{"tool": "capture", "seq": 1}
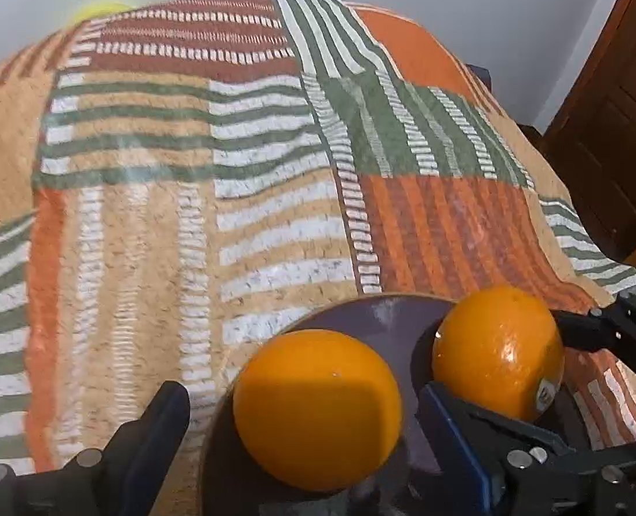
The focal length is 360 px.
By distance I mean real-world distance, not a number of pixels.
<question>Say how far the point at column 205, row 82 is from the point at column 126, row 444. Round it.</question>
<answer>10 inches</answer>
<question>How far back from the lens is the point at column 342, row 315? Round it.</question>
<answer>6 inches</answer>
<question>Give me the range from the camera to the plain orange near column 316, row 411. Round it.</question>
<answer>4 inches</answer>
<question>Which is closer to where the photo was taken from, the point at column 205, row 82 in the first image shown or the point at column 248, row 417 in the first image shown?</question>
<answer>The point at column 248, row 417 in the first image shown</answer>
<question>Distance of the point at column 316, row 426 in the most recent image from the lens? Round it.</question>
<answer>4 inches</answer>
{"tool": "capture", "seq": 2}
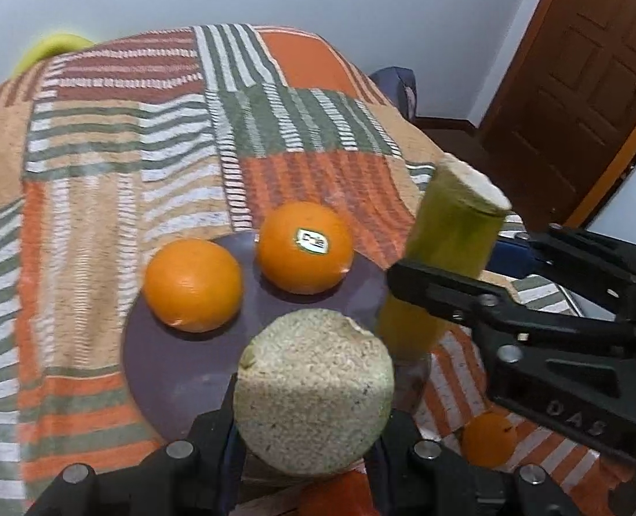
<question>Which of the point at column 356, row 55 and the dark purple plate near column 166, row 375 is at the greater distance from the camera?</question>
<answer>The point at column 356, row 55</answer>
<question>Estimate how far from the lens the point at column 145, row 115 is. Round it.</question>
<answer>13 inches</answer>
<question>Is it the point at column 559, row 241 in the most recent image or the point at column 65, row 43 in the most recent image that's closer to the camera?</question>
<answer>The point at column 559, row 241 in the most recent image</answer>
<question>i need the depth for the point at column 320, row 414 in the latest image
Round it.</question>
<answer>3 inches</answer>
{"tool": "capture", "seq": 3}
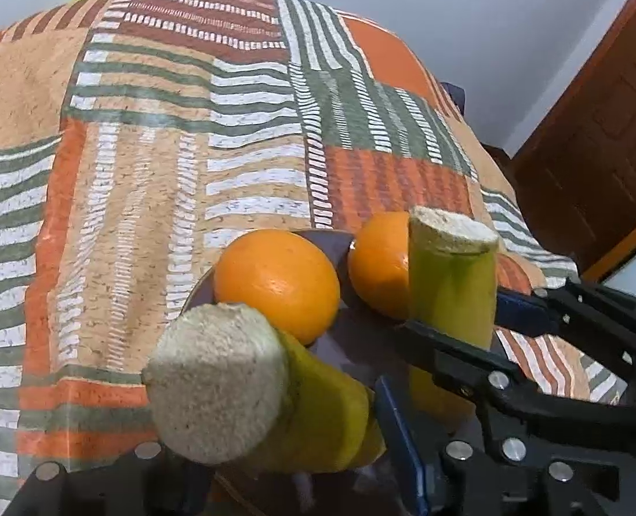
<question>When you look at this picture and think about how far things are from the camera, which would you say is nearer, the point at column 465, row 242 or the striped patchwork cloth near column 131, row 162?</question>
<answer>The point at column 465, row 242</answer>
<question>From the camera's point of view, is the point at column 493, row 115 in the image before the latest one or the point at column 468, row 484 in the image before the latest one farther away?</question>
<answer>The point at column 493, row 115 in the image before the latest one</answer>
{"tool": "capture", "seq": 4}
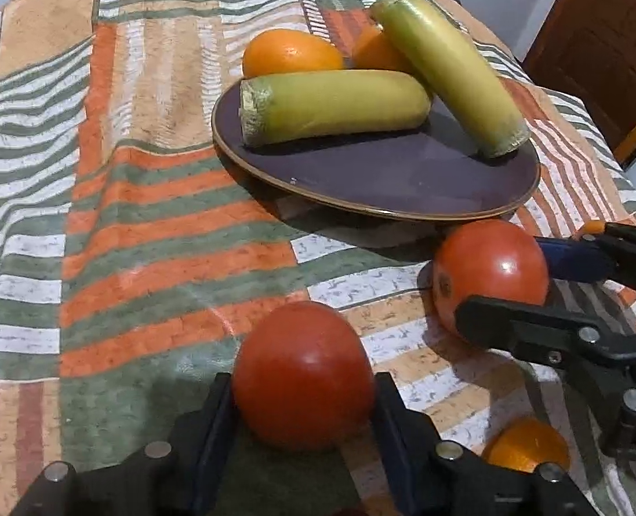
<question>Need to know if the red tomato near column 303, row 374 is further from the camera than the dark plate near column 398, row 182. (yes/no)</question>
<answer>No</answer>
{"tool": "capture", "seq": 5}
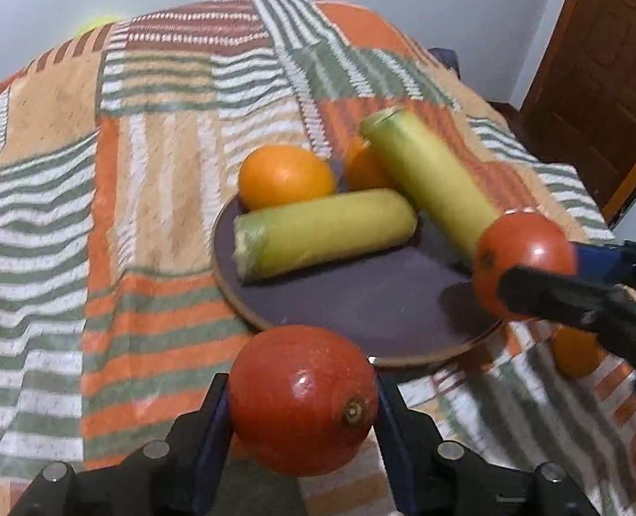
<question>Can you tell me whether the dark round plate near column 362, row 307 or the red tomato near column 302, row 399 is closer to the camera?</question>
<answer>The red tomato</answer>
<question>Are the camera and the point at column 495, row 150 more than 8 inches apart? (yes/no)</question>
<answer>Yes</answer>
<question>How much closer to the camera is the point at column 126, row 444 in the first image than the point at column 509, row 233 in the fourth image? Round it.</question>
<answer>2 inches</answer>
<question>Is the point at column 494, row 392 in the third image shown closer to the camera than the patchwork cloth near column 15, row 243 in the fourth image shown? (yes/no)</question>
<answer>Yes</answer>
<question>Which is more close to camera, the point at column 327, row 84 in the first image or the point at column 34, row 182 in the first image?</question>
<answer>The point at column 34, row 182 in the first image</answer>
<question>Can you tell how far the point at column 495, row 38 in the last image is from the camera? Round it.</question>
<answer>56 inches</answer>
